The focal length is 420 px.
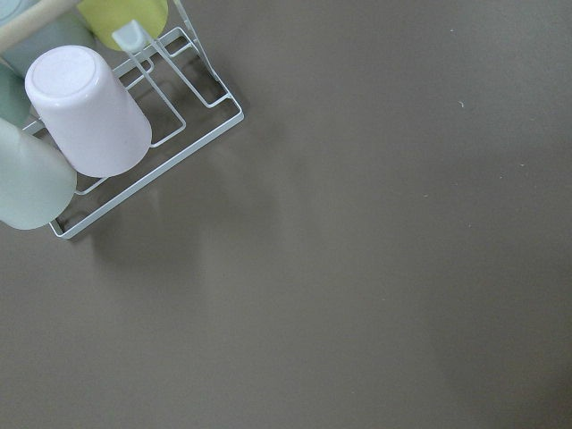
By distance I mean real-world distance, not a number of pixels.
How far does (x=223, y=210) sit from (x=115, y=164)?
118 millimetres

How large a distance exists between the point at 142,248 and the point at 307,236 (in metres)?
0.17

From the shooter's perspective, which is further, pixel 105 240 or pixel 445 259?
pixel 105 240

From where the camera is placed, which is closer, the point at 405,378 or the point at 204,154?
the point at 405,378

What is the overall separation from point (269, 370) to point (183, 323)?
0.09 m

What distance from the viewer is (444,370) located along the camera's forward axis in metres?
0.37

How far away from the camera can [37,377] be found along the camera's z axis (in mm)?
401

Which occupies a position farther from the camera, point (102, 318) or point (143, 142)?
point (102, 318)

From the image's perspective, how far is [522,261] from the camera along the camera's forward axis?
0.39 meters

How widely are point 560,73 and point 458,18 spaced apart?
4.73 inches

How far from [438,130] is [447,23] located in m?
0.12

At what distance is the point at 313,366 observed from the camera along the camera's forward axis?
1.256 feet

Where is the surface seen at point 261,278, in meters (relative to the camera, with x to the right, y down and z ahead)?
(-0.024, 0.060, 0.405)

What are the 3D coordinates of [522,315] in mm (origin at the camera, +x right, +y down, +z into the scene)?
(215, 90, 378)

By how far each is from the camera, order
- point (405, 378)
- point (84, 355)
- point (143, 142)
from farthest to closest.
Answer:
1. point (84, 355)
2. point (405, 378)
3. point (143, 142)

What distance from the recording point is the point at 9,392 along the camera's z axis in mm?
400

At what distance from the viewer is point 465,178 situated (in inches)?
16.14

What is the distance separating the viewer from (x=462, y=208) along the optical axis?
40.4 centimetres

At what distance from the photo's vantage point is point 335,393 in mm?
376

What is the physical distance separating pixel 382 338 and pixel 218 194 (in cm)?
21.3

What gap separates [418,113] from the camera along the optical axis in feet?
1.41

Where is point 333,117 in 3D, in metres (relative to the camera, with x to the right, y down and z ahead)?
(0.050, -0.104, 0.435)

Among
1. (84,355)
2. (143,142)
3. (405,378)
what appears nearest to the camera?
(143,142)
